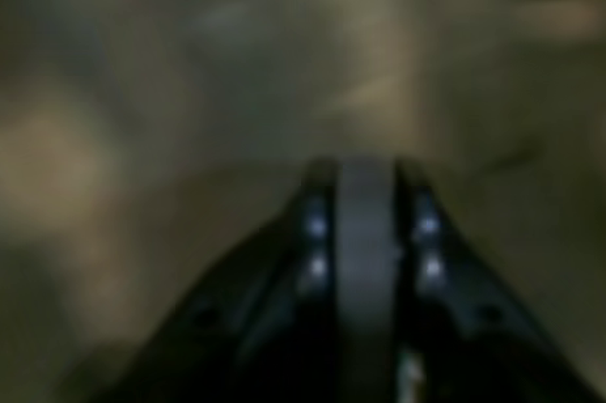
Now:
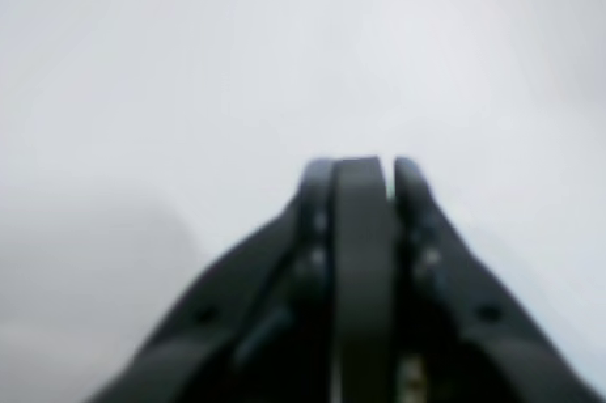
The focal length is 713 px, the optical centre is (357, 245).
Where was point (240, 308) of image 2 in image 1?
on the gripper
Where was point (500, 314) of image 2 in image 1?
on the gripper
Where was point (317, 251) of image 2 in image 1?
on the gripper
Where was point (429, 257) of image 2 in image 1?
on the gripper
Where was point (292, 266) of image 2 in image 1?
on the gripper
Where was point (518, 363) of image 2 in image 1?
on the gripper
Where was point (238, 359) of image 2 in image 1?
on the gripper
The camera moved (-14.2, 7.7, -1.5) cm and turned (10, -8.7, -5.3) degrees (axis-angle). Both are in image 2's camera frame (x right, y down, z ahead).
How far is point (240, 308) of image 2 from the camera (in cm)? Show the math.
Same point in image 1: it moves with the camera, so can't triangulate
Depth by eye: about 8.6 cm
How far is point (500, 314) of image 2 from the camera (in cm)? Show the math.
Same point in image 1: it moves with the camera, so can't triangulate
Depth by eye: about 8.6 cm
